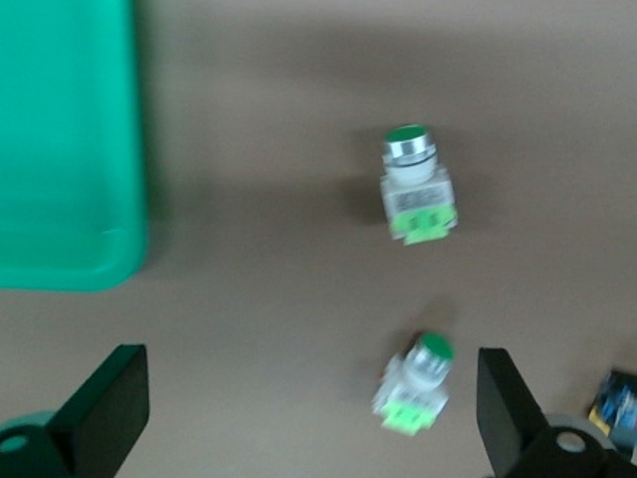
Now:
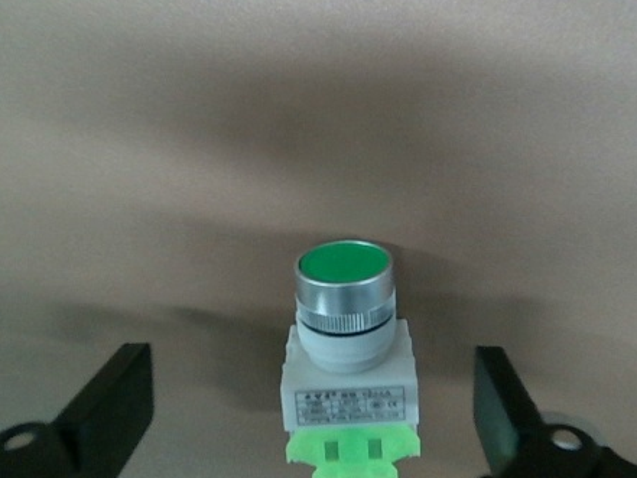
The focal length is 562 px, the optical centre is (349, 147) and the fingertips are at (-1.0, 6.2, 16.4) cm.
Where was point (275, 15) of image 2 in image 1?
[374, 11]
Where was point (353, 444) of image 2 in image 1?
[423, 218]
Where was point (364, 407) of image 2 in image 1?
[425, 199]
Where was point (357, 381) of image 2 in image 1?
[420, 187]
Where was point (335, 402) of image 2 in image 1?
[412, 198]
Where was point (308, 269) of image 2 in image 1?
[390, 138]
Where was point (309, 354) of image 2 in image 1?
[396, 178]
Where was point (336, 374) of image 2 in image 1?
[409, 186]
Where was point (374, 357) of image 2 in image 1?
[426, 174]
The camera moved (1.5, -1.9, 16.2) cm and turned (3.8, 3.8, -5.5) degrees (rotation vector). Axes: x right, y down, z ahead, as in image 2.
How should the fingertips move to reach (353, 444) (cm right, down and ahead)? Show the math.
In image 1: (423, 218)
Lens distortion: small
Without the rotation = (423, 218) rotated by (-3.8, -3.8, 5.5) degrees = (377, 261)
Shift in y = 261 - 444 = -183 px
Pixels from centre = 261 - 147 = 114 px
Depth = (focal length · move down - pixels from centre · move ahead) / shift = (562 · (-1.9) - 114 · 16.2) / (-183) = (-1067.8 - 1846.8) / (-183) = -2914.6 / (-183) = 15.9 cm
Right of the camera = (x - centre x) · depth / focal length = (353 - 349) · 15.9 / 562 = 0.1 cm
Down from the camera = (y - centre y) · depth / focal length = (444 - 147) · 15.9 / 562 = 8.4 cm
From the fingertips = (right, down, depth) - fingertips = (0.1, 8.4, 15.9) - (-1.0, 6.2, 16.4) = (1.1, 2.2, -0.5) cm
Would closing now pinch that exact spot? no
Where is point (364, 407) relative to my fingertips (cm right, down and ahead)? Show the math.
In image 1: (425, 199)
Lens distortion: small
Without the rotation = (425, 199) rotated by (-3.8, -3.8, 5.5) degrees = (381, 242)
Shift in y = 242 - 407 = -165 px
Pixels from centre = 242 - 147 = 95 px
Depth = (focal length · move down - pixels from centre · move ahead) / shift = (562 · (-1.9) - 95 · 16.2) / (-165) = (-1067.8 - 1539) / (-165) = -2606.8 / (-165) = 15.8 cm
Right of the camera = (x - centre x) · depth / focal length = (364 - 349) · 15.8 / 562 = 0.4 cm
Down from the camera = (y - centre y) · depth / focal length = (407 - 147) · 15.8 / 562 = 7.3 cm
From the fingertips = (right, down, depth) - fingertips = (0.4, 7.3, 15.8) - (-1.0, 6.2, 16.4) = (1.4, 1.1, -0.6) cm
Would closing now pinch that exact spot? maybe
